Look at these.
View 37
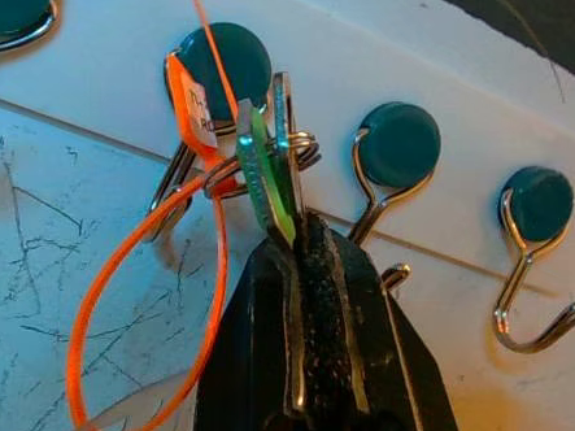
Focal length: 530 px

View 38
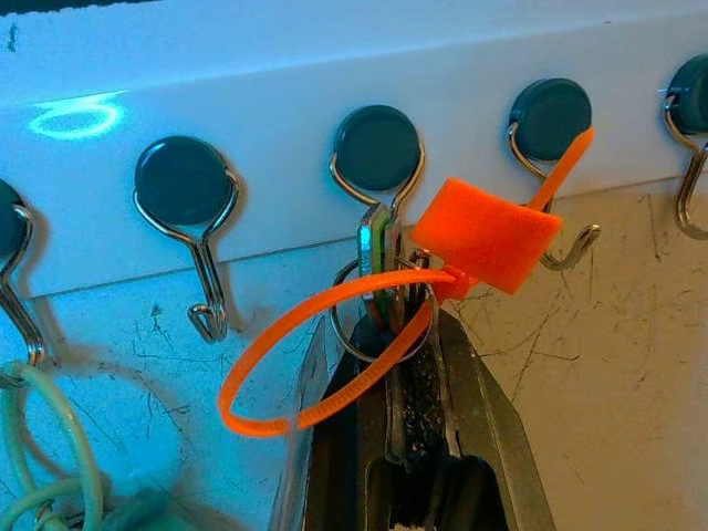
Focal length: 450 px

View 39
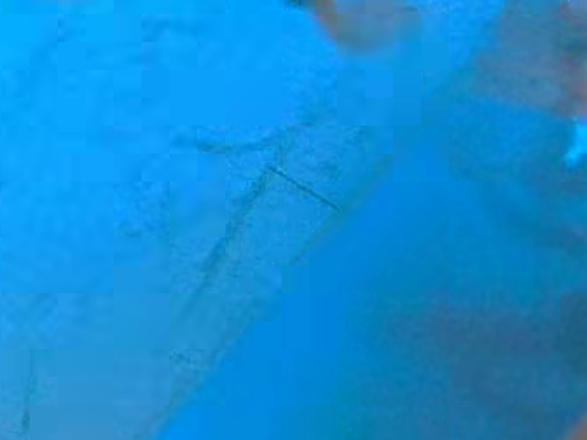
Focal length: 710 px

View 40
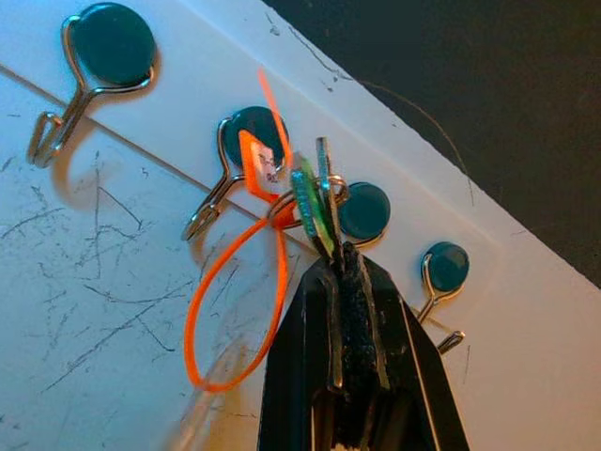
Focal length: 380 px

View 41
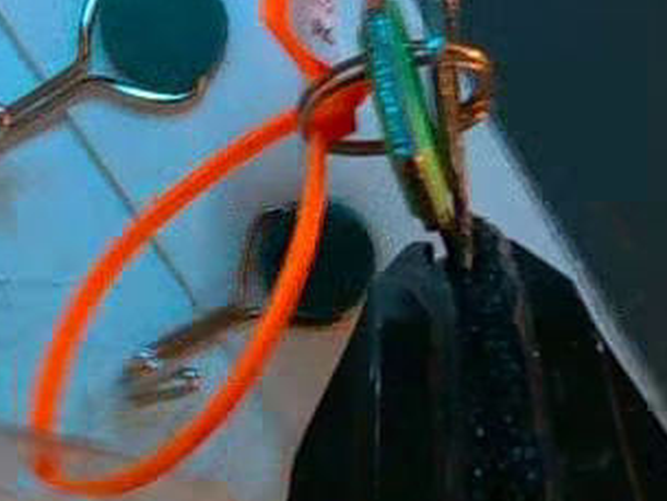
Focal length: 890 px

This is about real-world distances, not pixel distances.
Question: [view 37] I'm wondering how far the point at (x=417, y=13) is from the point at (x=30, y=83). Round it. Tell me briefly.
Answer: ~10 centimetres

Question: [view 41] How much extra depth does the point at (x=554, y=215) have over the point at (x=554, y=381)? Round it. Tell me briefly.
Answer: Roughly 8 centimetres.

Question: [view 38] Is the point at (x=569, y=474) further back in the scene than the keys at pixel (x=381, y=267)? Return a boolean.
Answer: true

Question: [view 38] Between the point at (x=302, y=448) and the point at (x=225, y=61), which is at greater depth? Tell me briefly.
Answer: Farther: the point at (x=225, y=61)

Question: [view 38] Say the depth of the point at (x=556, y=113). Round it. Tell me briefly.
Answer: Around 11 centimetres.

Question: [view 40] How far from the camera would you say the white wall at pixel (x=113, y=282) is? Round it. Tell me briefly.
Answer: Somewhere near 13 centimetres.

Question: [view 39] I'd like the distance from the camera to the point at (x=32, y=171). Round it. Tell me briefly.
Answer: Depth: 13 centimetres.

